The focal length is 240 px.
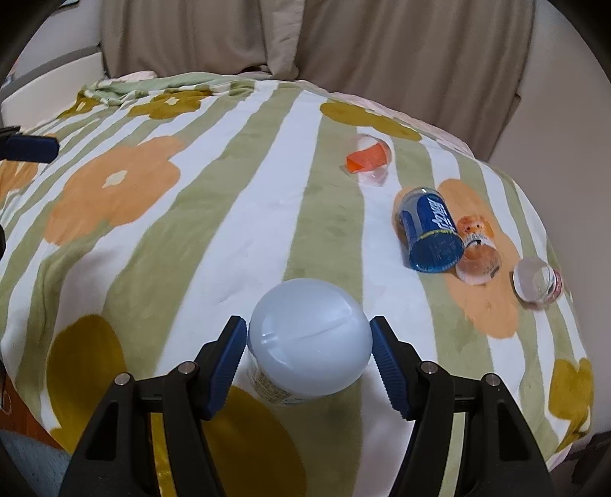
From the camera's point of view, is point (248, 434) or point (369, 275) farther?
point (369, 275)

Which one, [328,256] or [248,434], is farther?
[328,256]

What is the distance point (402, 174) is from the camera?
0.341 m

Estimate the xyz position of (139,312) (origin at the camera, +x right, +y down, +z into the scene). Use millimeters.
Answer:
(-129, 40, 146)

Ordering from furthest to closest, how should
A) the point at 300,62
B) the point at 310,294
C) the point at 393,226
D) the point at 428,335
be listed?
the point at 300,62, the point at 393,226, the point at 428,335, the point at 310,294

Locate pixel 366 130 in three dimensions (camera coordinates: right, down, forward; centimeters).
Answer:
(12.0, -26.0, 40.6)

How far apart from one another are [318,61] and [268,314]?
1024 mm

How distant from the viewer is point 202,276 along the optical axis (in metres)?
0.179

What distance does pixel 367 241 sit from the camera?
248 mm

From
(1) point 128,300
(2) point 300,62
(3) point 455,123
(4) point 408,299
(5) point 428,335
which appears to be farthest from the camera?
(3) point 455,123

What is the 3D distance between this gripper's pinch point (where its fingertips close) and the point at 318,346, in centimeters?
3.6

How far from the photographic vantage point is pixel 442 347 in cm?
17.3

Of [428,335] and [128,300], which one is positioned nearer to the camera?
[128,300]

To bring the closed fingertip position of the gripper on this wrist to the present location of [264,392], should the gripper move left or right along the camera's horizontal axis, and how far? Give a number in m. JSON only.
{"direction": "left", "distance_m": 0.024}

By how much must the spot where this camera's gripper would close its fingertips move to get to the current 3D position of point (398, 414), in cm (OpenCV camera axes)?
(6.6, 7.4, 0.5)

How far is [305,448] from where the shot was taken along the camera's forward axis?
0.115 meters

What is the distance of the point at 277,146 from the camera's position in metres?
0.350

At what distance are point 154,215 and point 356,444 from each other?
0.908 feet

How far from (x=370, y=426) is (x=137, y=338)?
17.7 centimetres

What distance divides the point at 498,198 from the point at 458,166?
10.7cm

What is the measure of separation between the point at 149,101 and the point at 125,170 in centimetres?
46.0

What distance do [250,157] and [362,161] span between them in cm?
17.0

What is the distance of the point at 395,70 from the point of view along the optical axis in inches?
26.35

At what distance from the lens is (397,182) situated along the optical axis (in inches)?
13.02

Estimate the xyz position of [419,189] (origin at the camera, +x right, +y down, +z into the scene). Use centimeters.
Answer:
(13.6, -8.5, 25.0)

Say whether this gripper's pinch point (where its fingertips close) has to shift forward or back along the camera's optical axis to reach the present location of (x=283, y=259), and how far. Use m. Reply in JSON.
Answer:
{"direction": "forward", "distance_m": 0.078}

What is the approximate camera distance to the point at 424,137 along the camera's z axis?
0.447 metres
